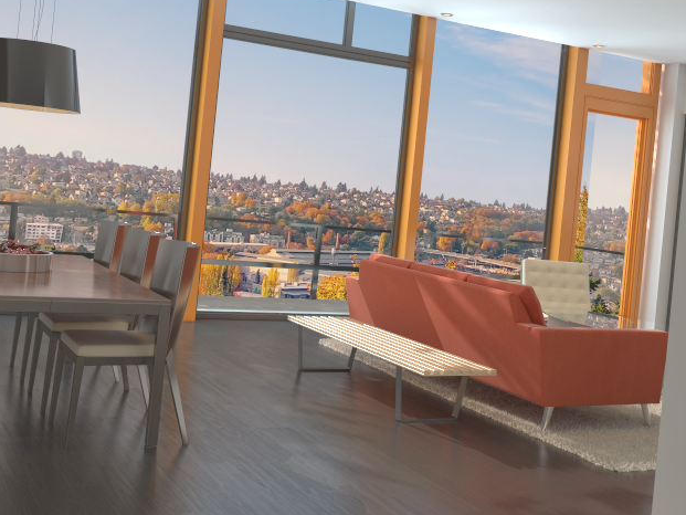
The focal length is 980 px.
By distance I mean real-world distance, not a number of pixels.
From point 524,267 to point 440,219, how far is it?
141cm

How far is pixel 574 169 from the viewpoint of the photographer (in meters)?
10.8

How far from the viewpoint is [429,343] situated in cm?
676

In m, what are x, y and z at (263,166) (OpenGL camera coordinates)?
(-0.75, 0.87, -9.39)

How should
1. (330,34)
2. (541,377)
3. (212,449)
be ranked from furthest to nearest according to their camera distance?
1. (330,34)
2. (541,377)
3. (212,449)

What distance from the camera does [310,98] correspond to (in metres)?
9.53

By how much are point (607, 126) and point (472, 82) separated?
6.08ft

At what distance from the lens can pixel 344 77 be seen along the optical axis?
9649mm

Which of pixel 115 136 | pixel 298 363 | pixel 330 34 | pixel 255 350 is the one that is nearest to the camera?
pixel 298 363

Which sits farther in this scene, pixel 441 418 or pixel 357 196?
pixel 357 196

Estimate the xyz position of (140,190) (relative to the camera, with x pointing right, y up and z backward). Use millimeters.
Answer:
(-1802, 605, -8925)

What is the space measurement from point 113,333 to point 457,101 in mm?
5990

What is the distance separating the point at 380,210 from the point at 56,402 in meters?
5.30

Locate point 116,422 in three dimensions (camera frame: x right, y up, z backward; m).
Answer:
(-1.17, -0.85, -5.27)

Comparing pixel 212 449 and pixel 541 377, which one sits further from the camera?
pixel 541 377

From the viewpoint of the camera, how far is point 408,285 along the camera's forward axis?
6912 mm

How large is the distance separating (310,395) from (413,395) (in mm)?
721

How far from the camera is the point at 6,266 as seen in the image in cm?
540

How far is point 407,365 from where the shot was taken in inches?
224

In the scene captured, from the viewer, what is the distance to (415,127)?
986 cm

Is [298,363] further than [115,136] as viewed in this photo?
No

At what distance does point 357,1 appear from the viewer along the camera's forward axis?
370 inches

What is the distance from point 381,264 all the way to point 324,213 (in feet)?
8.34
